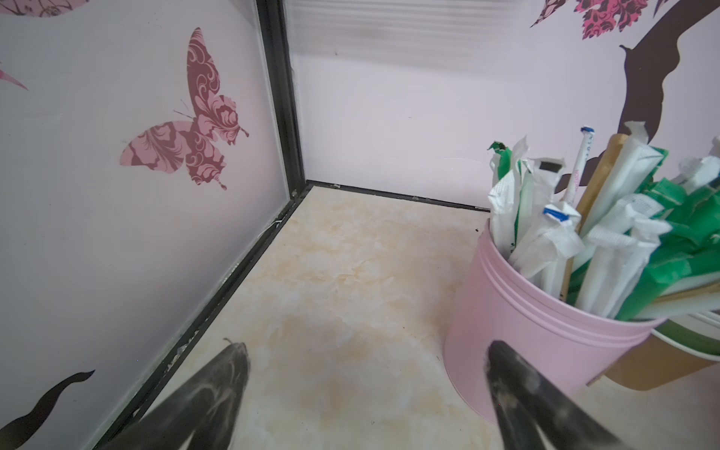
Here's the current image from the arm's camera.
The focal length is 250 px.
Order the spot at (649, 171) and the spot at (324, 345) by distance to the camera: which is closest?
The spot at (649, 171)

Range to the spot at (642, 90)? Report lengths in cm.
Roughly 37.8 cm

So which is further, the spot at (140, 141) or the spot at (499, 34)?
The spot at (499, 34)

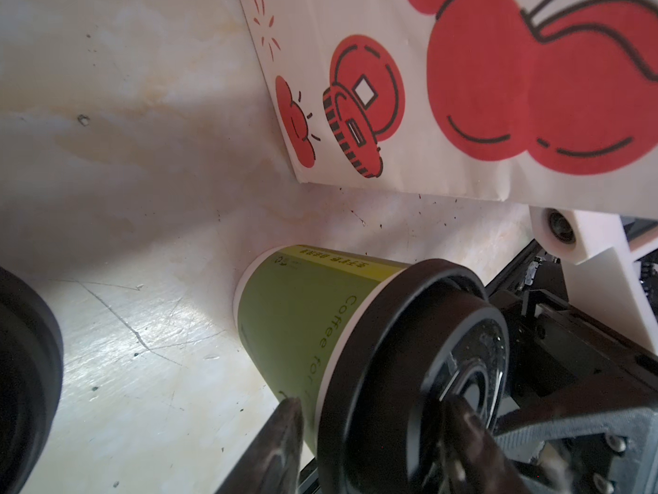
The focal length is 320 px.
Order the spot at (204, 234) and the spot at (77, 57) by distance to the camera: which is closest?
The spot at (77, 57)

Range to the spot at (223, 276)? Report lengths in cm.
Roughly 17.3 cm

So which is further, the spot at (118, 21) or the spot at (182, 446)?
The spot at (182, 446)

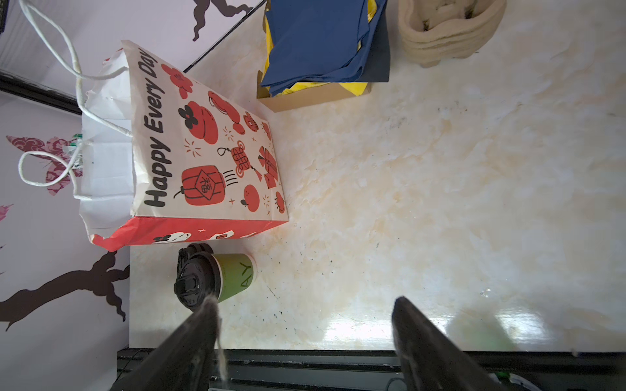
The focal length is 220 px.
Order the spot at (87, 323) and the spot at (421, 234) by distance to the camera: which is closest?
The spot at (421, 234)

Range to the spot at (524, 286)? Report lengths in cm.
Roughly 24.9 cm

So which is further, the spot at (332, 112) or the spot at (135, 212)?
The spot at (332, 112)

